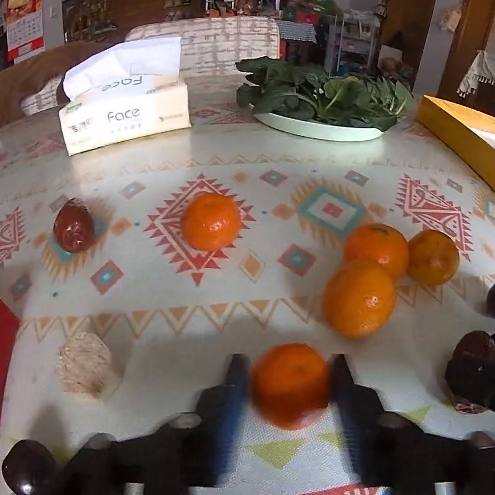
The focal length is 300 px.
### Checking: how far is the small orange at pixel x=290, y=383 from my camera right now?
around 10.3 cm

### what is distance between the small orange at pixel x=290, y=383 and the lone orange at pixel x=210, y=221
around 9.6 cm

### Give the depth of the lone orange at pixel x=210, y=221 relative to the camera.
around 15.6 cm

### What width must the gripper clear to close on the small orange at pixel x=290, y=383?
around 2.9 cm

